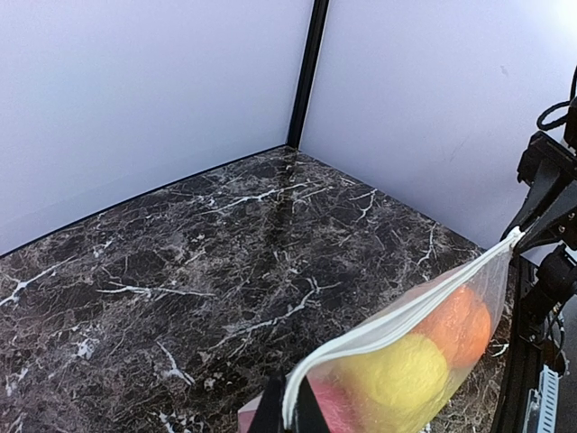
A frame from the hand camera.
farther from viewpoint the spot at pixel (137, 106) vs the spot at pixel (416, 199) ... The spot at pixel (416, 199)
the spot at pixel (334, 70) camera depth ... 79.5 cm
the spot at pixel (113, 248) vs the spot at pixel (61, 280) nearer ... The spot at pixel (61, 280)
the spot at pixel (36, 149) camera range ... 38.0 cm
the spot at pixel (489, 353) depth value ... 38.0 cm
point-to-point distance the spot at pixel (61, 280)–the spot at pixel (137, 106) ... 32.8 cm
